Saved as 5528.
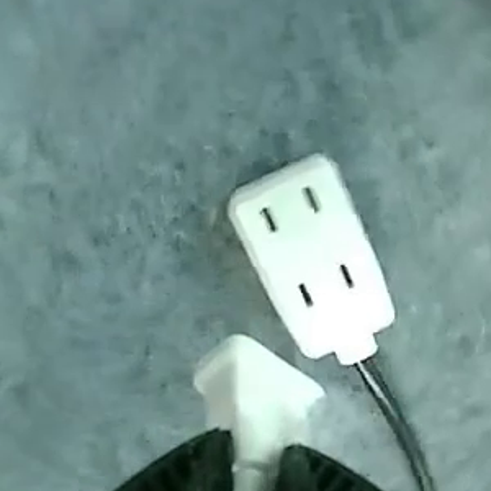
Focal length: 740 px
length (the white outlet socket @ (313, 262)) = 2.3 inches
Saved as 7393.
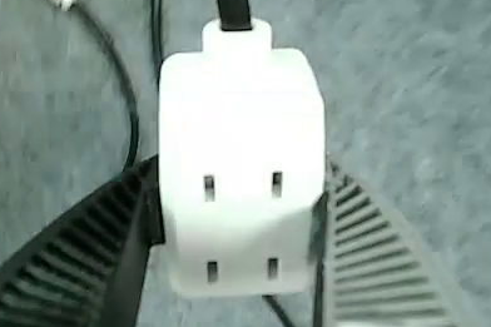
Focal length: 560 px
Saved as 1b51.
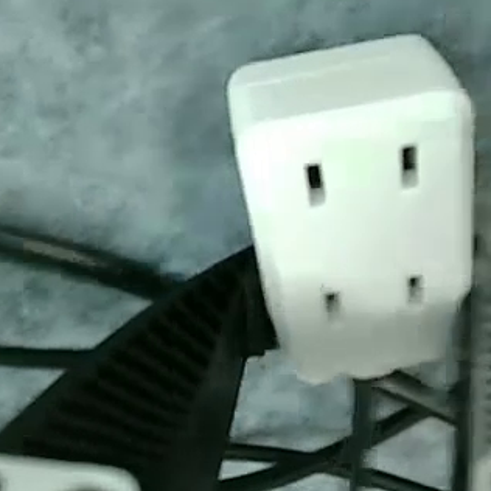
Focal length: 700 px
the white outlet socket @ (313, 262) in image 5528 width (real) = 1.2 inches
